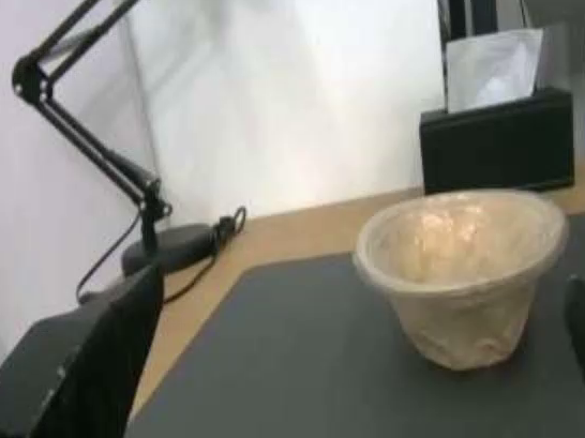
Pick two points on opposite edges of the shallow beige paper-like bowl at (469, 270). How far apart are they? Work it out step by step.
Actual span ~ 14.0 cm
Endpoints: (367, 222), (532, 300)
Span in pixels = sqrt((532 - 367)**2 + (300 - 222)**2) = 183 px
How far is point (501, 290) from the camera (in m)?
0.31
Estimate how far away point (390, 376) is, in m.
0.40
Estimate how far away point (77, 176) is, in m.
0.95
